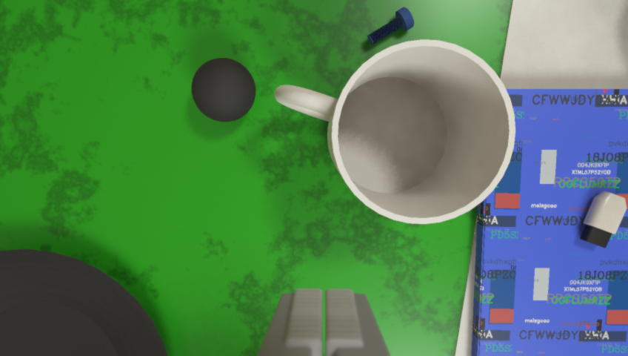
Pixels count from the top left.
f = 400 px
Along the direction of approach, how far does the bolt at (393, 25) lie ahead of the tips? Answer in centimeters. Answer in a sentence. The fingertips would draw level with the bolt at (393, 25) after a forward move of 18.0 centimeters.
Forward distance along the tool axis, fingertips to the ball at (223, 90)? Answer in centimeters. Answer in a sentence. Along the gripper's pointing direction, the ball at (223, 90) lies ahead of the fingertips by 14.6 centimeters.
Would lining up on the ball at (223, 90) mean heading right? no
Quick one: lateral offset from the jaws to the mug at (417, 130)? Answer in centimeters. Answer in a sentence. In the left-right direction, the mug at (417, 130) is displaced from the claw by 6.8 centimeters to the right.
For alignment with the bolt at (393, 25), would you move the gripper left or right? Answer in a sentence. Relative to the gripper, the bolt at (393, 25) is on the right.
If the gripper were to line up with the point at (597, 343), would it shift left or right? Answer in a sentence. Measured against the claw, the point at (597, 343) lies right.
